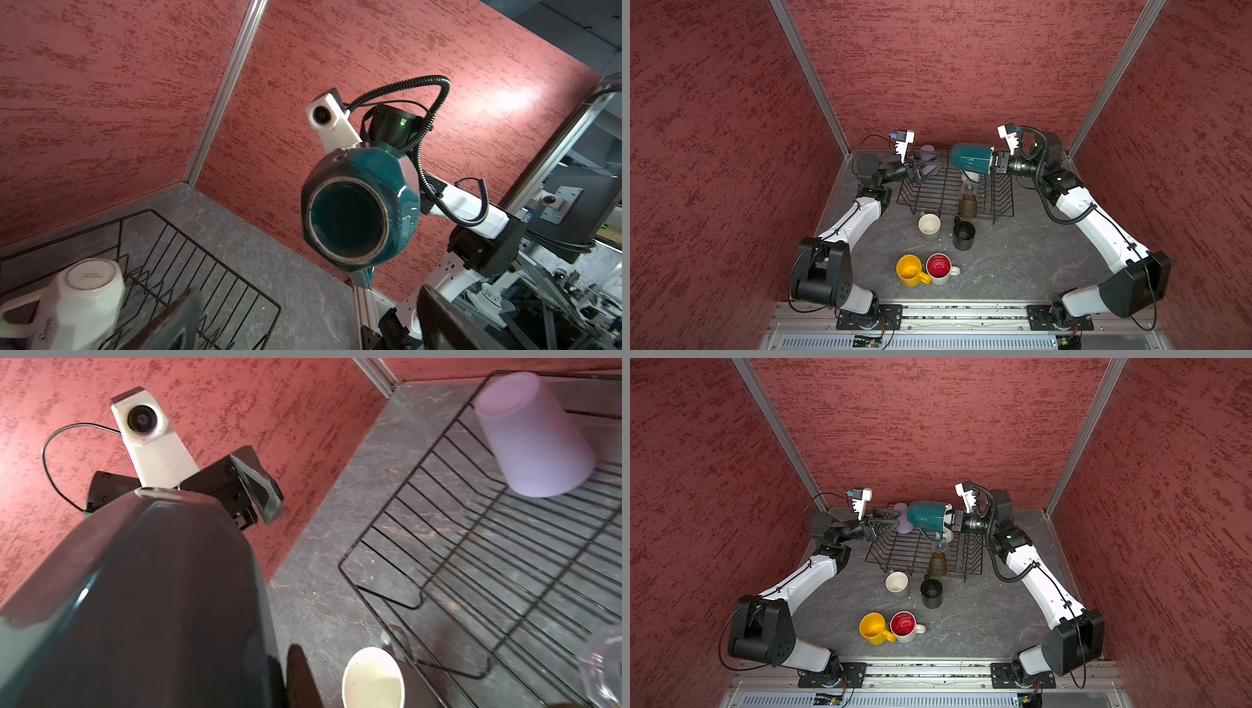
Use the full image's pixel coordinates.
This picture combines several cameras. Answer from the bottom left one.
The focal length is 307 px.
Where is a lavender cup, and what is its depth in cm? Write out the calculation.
Position in the image: (531, 438)
Endpoints: (504, 375), (563, 493)
Size in pixels = √((563 − 504)² + (493 − 375)²) = 132 px
Physical size ≈ 14.7 cm
Depth = focal length × physical size / size in pixels = 307 × 14.7 / 132 = 34.2 cm
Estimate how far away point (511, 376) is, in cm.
34.1
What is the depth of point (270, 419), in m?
0.745
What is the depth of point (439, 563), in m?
0.461
